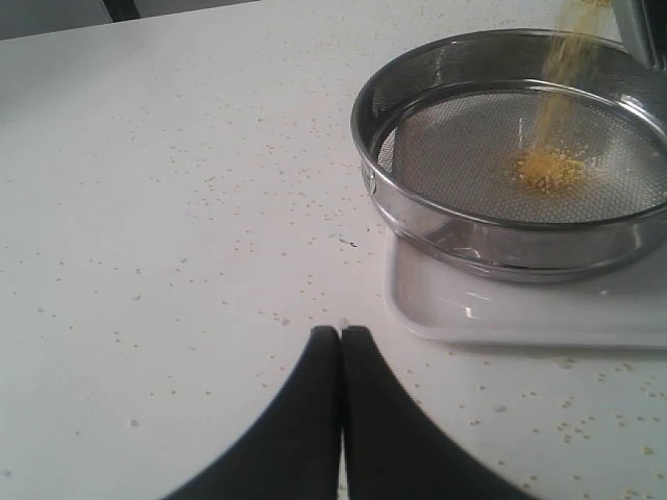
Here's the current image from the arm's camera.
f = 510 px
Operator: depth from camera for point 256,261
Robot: 12.9 inches.
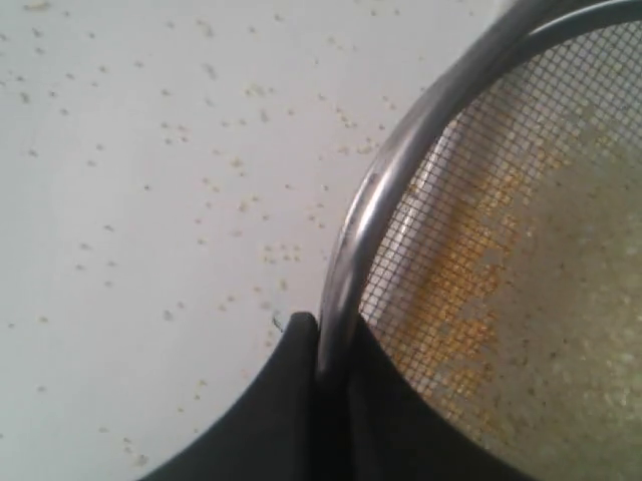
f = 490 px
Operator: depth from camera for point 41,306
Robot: 6.7 inches.
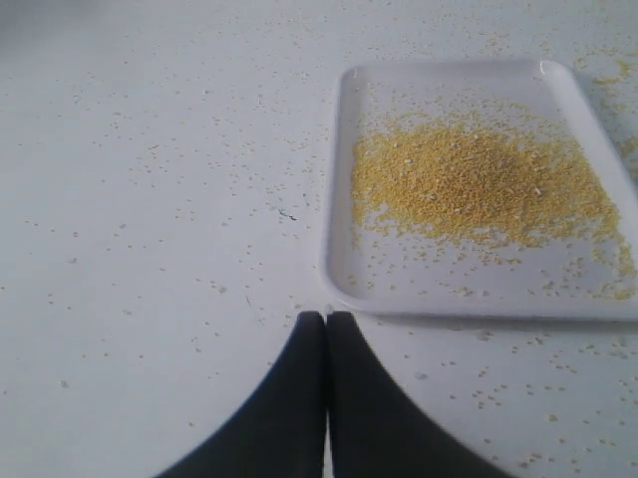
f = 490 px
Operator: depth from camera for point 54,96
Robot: 17.7 inches.
